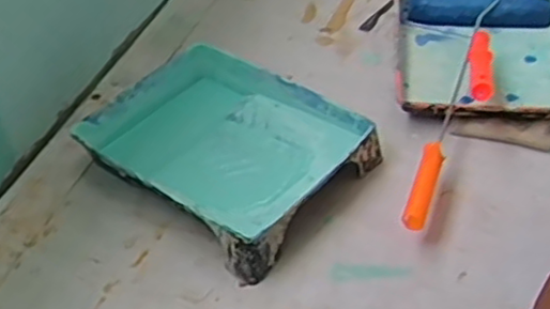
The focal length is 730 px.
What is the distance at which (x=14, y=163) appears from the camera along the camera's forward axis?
0.99 m

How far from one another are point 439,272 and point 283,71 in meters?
0.46

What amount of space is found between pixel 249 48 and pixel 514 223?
0.54 metres

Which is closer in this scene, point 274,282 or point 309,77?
point 274,282

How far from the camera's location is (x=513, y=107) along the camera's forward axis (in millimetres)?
1005

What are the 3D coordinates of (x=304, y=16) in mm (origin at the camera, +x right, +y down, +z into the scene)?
(50, -237, 1240)

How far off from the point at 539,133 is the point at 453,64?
179mm

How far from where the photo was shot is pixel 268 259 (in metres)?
0.85

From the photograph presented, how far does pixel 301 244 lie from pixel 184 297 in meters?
0.15

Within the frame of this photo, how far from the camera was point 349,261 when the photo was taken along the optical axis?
0.87m

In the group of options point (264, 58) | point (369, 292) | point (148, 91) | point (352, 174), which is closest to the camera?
point (369, 292)

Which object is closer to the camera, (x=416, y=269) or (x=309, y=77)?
(x=416, y=269)

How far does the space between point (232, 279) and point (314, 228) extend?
0.395ft

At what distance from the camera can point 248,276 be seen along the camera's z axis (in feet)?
2.79

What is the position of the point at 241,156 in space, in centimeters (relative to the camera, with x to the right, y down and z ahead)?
(-4.5, 0.3, 96.7)

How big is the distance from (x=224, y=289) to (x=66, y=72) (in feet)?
1.43

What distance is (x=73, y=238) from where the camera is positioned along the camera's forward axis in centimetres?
91.9

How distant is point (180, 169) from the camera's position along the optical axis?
0.94m

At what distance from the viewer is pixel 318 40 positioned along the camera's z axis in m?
1.19

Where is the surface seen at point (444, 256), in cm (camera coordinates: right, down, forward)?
(20.3, 12.2, 87.7)

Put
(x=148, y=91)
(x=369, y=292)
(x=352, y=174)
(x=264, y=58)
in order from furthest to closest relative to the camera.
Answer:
(x=264, y=58) > (x=148, y=91) > (x=352, y=174) > (x=369, y=292)

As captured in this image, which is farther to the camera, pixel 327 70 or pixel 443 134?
pixel 327 70

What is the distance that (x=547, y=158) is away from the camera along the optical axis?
3.172ft
